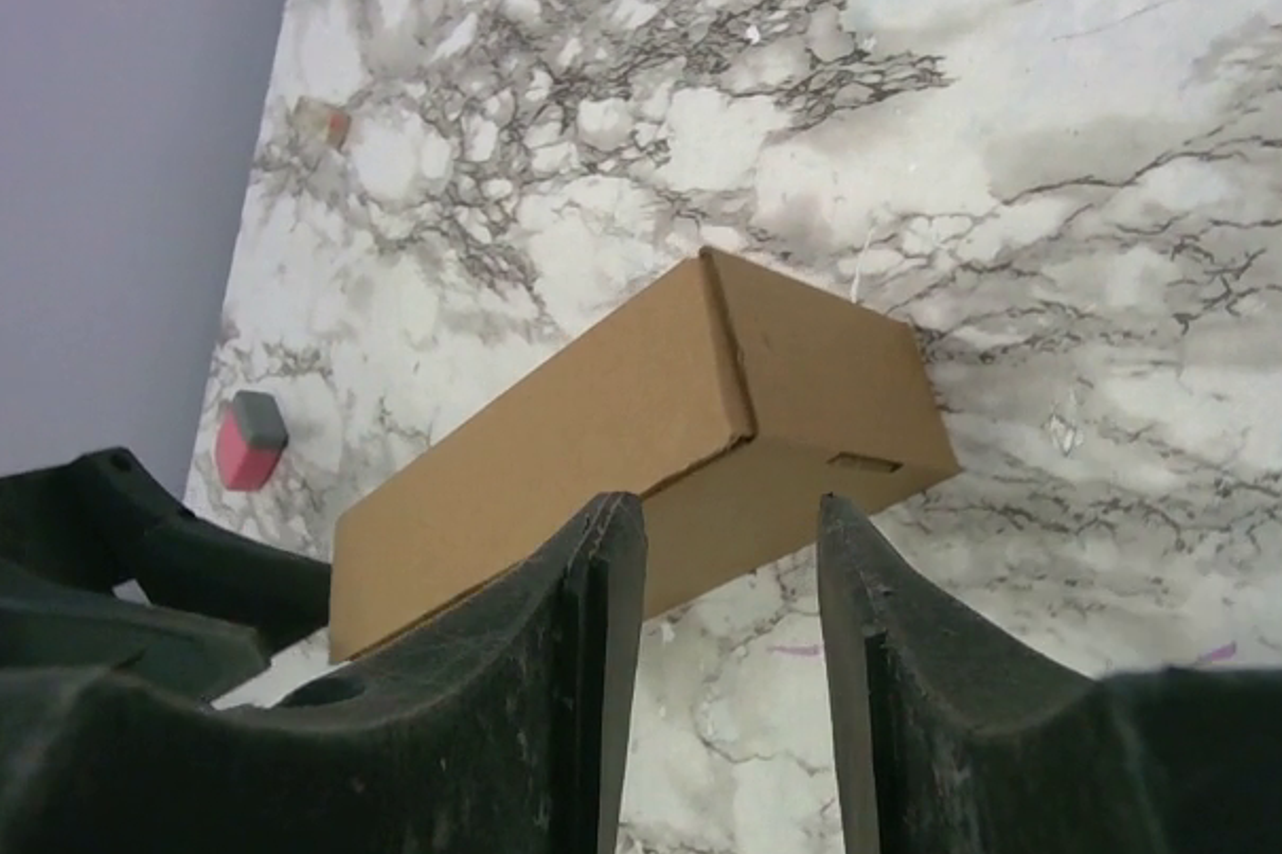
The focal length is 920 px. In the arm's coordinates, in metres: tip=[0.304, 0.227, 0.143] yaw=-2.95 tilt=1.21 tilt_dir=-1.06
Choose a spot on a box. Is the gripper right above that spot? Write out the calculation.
Box: pixel (738, 401)
Spot straight below the gripper: (1052, 545)
Gap right in the image ≈ -0.030 m
Gap up in the image ≈ 0.029 m
Image right, in the arm's axes = (cos(yaw), sin(yaw)) = (cos(-2.95), sin(-2.95)) = (-0.982, -0.190)
Image up, in the arm's axes = (-sin(yaw), cos(yaw)) = (0.190, -0.982)
Move = gap right × image right + gap up × image up = -0.030 × (-0.982, -0.190) + 0.029 × (0.190, -0.982) = (0.035, -0.023) m
Goal = tip + move = (0.304, 0.227) + (0.035, -0.023) = (0.339, 0.204) m
Distance to move = √(0.035² + (-0.023)²) = 0.042 m
Lined up (within 0.02 m)? 0.042 ≥ 0.02, so no
